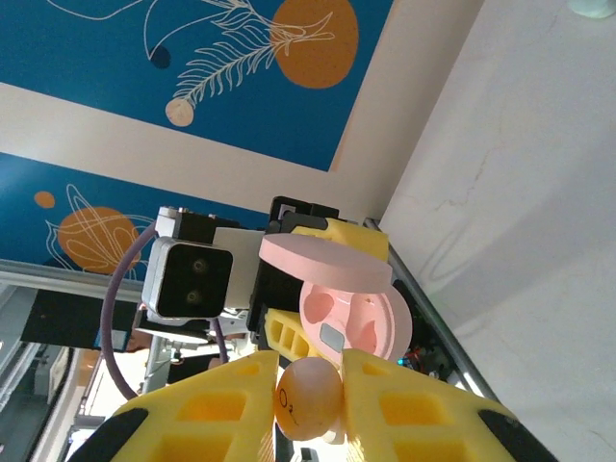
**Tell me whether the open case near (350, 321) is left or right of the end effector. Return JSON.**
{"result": "right"}

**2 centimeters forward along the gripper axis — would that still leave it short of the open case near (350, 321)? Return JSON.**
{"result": true}

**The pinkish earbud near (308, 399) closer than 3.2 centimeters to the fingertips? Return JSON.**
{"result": true}

